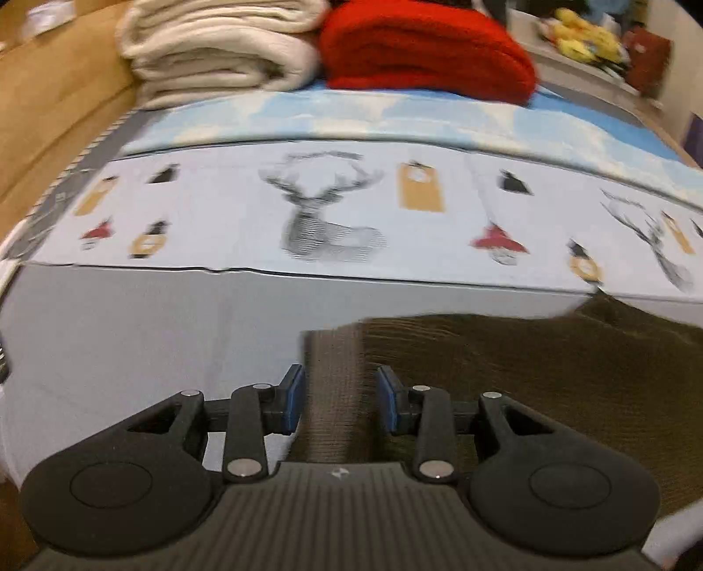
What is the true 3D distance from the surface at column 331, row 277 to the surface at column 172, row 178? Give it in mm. around 378 mm
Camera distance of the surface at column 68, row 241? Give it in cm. around 41.9 cm
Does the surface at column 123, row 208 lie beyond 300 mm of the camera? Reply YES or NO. YES
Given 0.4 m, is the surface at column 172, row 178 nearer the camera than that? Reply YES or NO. NO
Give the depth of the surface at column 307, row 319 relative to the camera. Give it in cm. around 32.2 cm
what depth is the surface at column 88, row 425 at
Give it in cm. around 24.5 cm
